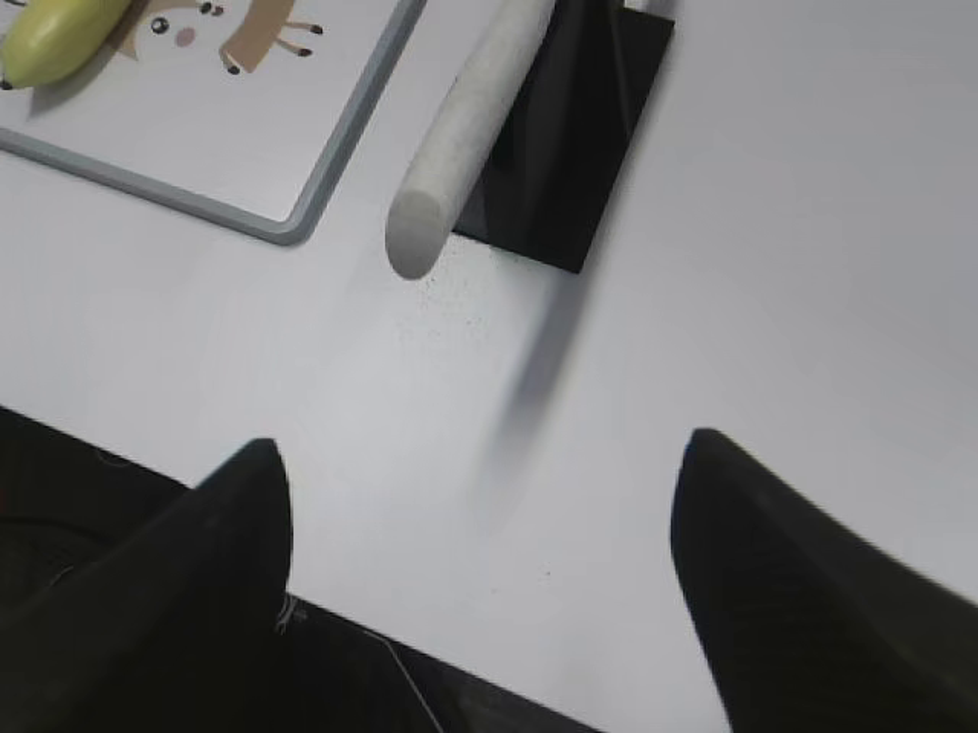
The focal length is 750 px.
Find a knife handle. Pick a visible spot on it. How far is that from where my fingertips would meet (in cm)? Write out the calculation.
Where the fingertips would meet: pixel (485, 495), depth ≈ 12.1 cm
Knife handle: pixel (459, 139), depth ≈ 22.1 cm
Forward = object depth − fingertip depth = 22.1 − 12.1 = 10.0 cm
Right of the fingertips ≈ -0.9 cm
Down from the fingertips ≈ -8.4 cm
Total distance = √(forward² + right² + down²) = √(10.0² + (-0.9)² + (-8.4)²) = 13.1 cm
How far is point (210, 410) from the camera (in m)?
0.353
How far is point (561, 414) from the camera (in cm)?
34.7
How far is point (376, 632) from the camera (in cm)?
32.0
